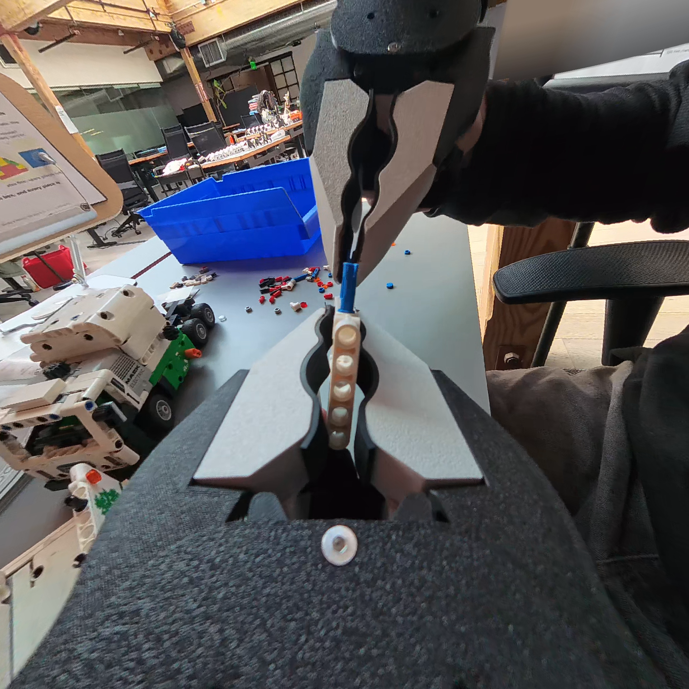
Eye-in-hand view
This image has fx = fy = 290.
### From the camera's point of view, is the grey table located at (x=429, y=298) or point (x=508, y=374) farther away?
Point (x=508, y=374), by depth.

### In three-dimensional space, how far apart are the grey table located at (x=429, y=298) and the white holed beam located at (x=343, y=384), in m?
They're about 0.239m apart.

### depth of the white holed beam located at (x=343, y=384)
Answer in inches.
It's roughly 3.7in from the lens.

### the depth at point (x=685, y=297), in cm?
About 115.9cm.

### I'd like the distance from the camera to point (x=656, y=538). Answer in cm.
It's about 19.9cm away.

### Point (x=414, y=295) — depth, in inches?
Maybe 12.4in.

